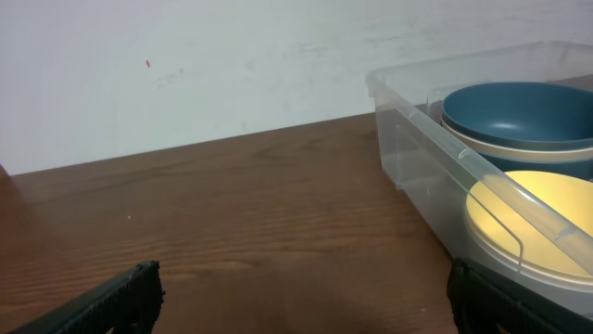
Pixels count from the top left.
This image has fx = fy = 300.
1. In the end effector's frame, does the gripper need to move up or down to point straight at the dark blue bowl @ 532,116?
In the tool frame, pointing straight at the dark blue bowl @ 532,116 requires the gripper to move down.
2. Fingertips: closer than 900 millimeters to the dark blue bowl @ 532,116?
yes
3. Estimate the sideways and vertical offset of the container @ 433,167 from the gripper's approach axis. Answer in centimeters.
In the end effector's frame, pointing the fingers straight at the container @ 433,167 calls for a shift of 12.0 centimeters to the right and 4.6 centimeters down.
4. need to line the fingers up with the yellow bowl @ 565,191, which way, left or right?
With the gripper as reference, the yellow bowl @ 565,191 sits to the right.
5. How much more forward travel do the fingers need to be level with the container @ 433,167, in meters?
The gripper's remaining advance to be level with the container @ 433,167 is 0.170 meters.
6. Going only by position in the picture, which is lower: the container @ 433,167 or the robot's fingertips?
In the picture, the robot's fingertips appear lower than the container @ 433,167.
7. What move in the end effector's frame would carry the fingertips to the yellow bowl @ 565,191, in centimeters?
Using the gripper's own axes, the move from the fingertips to the yellow bowl @ 565,191 is 23.1 centimeters to the right, 6.0 centimeters down and 15.2 centimeters forward.
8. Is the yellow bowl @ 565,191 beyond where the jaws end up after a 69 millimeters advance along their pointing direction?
yes
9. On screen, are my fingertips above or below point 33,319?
The fingertips appear above point 33,319 in the camera image.
